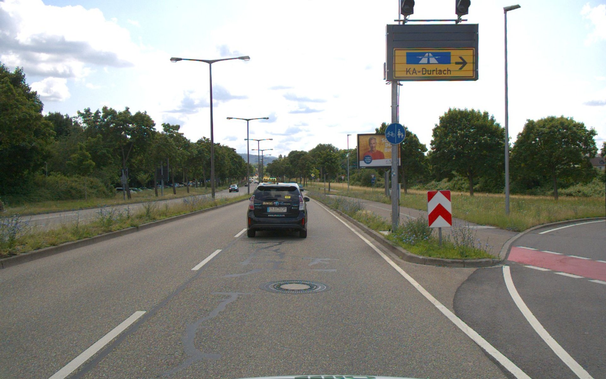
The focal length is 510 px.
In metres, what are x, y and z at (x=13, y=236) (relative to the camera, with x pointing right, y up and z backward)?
(-5.59, -0.91, -9.67)

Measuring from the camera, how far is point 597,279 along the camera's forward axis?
912 centimetres

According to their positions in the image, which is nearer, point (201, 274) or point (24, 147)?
point (201, 274)

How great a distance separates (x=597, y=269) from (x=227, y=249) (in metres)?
8.05

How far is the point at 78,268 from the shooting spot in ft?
31.1

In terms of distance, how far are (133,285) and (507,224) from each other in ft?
48.5

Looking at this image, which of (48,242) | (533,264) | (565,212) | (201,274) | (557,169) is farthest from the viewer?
(557,169)

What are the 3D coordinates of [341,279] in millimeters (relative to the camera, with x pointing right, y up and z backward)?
(557, -1475, -8453)

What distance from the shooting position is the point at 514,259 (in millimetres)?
11161

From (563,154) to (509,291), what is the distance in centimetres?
6026

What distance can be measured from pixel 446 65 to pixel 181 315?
11.1m

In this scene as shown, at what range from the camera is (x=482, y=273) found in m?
9.19

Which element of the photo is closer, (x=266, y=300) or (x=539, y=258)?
(x=266, y=300)

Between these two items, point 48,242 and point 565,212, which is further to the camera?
point 565,212

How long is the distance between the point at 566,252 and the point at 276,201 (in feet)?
24.7

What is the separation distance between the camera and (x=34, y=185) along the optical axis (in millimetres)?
49907

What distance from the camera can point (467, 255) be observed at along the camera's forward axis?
1039 cm

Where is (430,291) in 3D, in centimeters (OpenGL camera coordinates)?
(184, -150, -766)

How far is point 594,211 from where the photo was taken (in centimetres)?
2744

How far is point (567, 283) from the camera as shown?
28.0 ft

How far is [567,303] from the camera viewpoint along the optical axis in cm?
696

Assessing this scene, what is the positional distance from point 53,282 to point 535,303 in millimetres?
7198

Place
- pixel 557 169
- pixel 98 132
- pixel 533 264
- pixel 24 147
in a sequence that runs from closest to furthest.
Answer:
pixel 533 264
pixel 24 147
pixel 98 132
pixel 557 169
